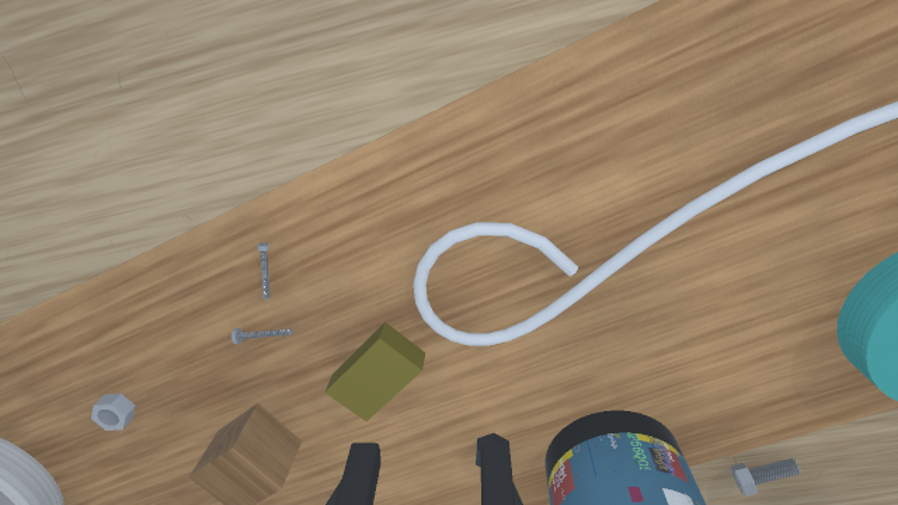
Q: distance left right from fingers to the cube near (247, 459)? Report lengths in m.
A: 0.088 m left
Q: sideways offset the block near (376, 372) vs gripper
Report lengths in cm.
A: 3.0 cm left
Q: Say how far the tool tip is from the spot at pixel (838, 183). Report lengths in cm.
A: 18.3 cm
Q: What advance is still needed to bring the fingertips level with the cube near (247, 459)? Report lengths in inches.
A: 2.5 in
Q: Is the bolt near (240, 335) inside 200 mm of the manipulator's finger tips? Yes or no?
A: Yes
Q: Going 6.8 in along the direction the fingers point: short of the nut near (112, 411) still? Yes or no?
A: No
